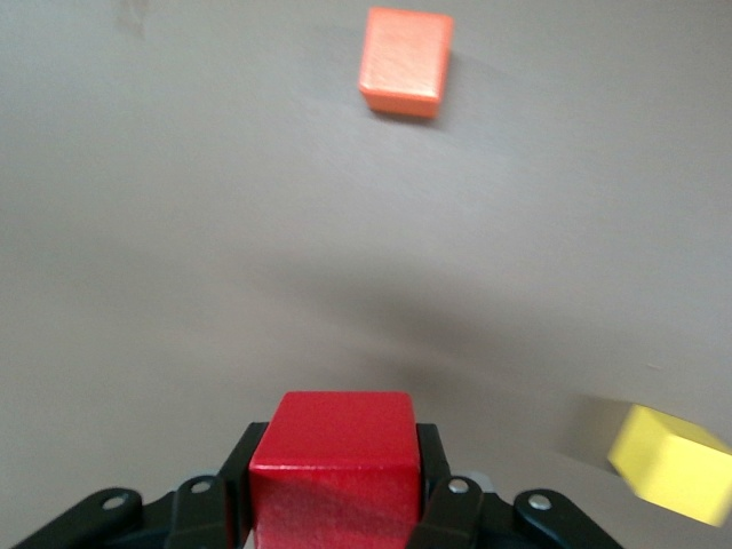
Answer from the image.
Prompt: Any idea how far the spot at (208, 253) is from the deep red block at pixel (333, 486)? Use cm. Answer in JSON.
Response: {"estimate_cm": 26.4}

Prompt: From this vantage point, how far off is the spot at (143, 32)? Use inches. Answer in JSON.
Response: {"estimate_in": 12.9}

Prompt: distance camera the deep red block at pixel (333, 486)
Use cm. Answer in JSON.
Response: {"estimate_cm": 12.4}

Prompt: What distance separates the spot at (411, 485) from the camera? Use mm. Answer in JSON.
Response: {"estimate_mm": 125}

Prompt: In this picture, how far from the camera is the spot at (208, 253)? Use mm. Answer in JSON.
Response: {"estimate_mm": 347}

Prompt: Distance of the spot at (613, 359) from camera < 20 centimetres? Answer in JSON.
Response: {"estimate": false}

